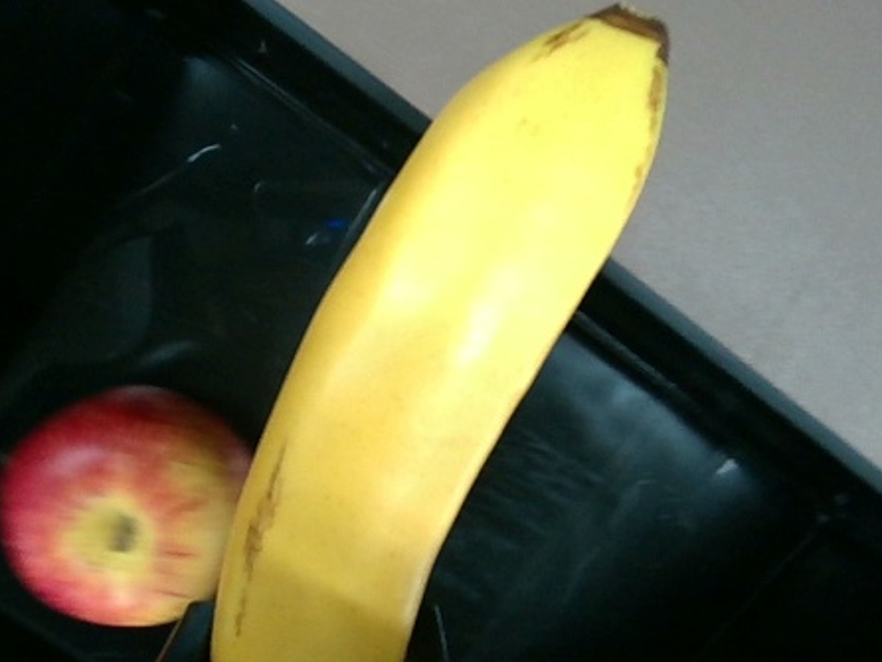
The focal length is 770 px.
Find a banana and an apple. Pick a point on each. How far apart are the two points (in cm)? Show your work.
Banana: at (414, 453), depth ≈ 11.8 cm
Apple: at (119, 502), depth ≈ 20.9 cm
Offset in the image plane ≈ 7.7 cm
Depth offset = 20.9 - 11.8 = 9.1 cm
Total distance = √(offset in the image plane² + depth offset²) = √(7.7² + 9.1²) = 11.9 cm
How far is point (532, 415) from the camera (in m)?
0.27
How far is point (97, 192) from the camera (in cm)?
25.7
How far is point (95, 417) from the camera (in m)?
0.21
